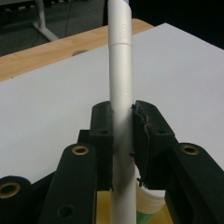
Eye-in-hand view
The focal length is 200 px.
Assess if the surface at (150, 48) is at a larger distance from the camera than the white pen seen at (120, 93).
yes
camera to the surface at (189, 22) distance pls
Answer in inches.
34.9 inches
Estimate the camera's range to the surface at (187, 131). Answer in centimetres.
27.3 centimetres
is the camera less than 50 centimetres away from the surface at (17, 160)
yes
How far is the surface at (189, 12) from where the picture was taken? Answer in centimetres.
86.8 centimetres
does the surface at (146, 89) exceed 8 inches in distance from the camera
yes
